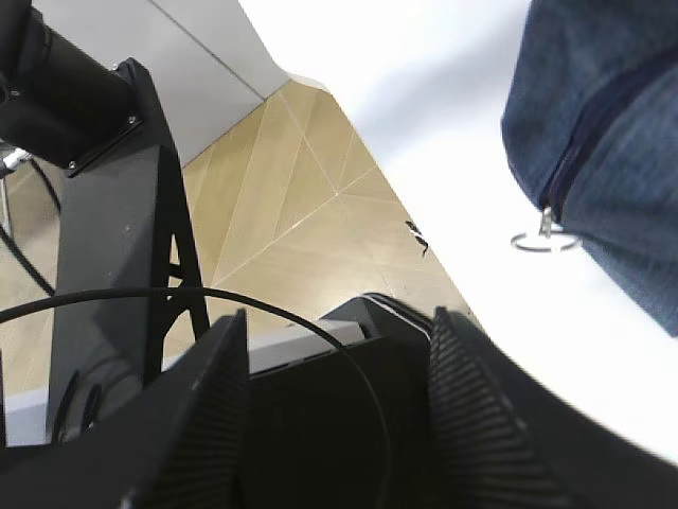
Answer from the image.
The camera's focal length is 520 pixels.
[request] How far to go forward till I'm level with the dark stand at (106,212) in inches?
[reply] 13.9
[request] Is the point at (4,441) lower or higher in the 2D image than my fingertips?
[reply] lower
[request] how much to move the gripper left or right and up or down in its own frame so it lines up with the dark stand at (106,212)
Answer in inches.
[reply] left: 8.1, then down: 4.2
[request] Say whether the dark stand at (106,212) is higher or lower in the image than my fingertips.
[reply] higher
